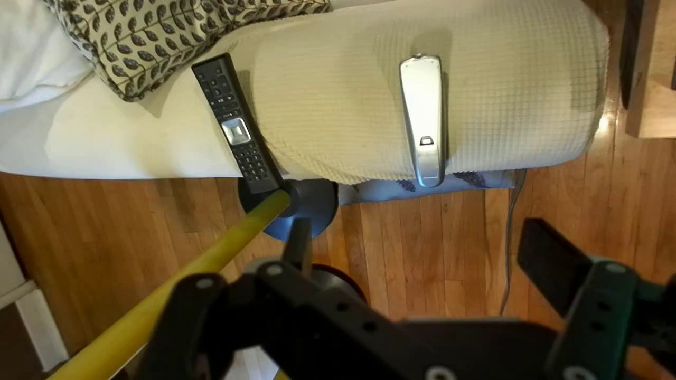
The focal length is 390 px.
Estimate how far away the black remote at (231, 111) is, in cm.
50.7
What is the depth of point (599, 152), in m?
0.990
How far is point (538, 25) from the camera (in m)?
0.442
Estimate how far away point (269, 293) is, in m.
0.107
